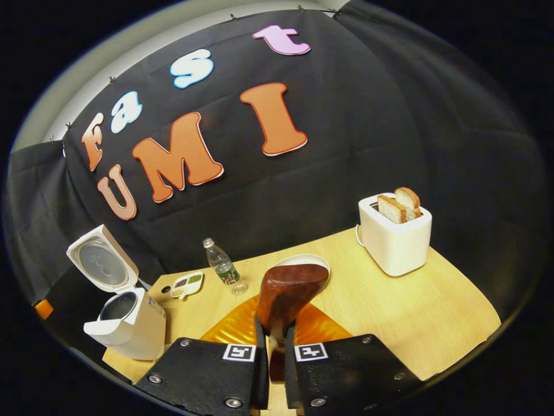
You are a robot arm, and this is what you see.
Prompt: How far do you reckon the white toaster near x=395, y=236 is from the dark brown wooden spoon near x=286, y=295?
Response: roughly 321 millimetres

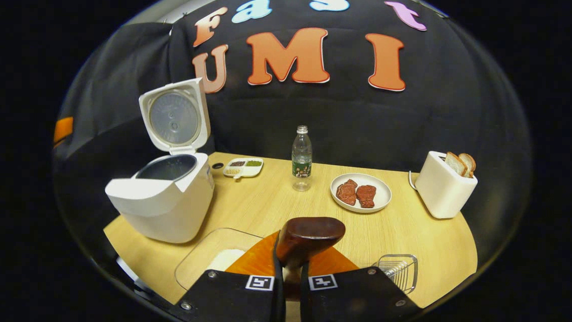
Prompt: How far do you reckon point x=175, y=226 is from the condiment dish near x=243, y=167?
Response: roughly 444 millimetres

